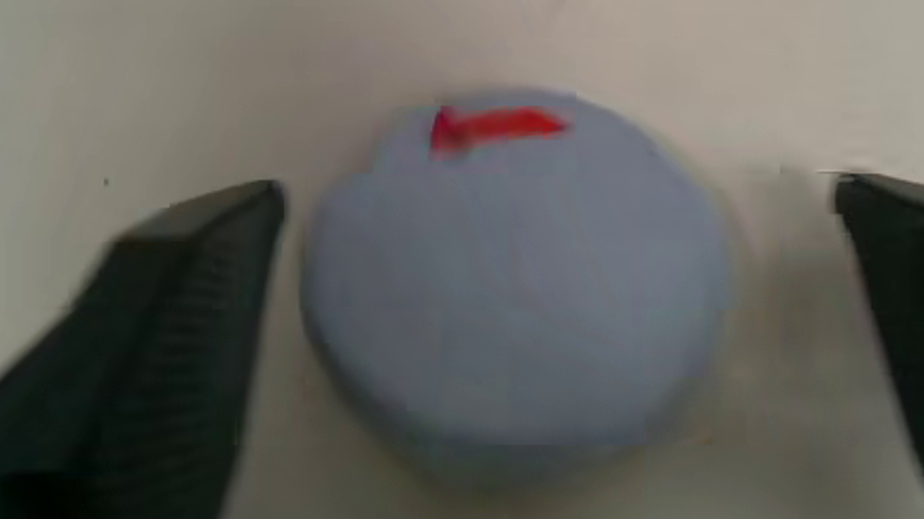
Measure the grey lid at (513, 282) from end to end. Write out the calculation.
Physical span ≈ 4.6 cm
Edge pixels: (375, 149), (664, 429)
Apparent span = √((664 − 375)² + (429 − 149)²) = 402 px
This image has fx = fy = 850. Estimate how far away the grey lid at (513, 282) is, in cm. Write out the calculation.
Depth = focal length × physical span / apparent span = 850 × 4.6 / 402 = 9.7 cm
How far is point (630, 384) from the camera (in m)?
0.086
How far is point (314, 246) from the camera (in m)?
0.097
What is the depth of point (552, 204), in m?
0.096
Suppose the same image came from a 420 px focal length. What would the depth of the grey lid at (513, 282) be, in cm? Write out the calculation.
Depth = focal length × physical span / apparent span = 420 × 4.6 / 402 = 4.8 cm
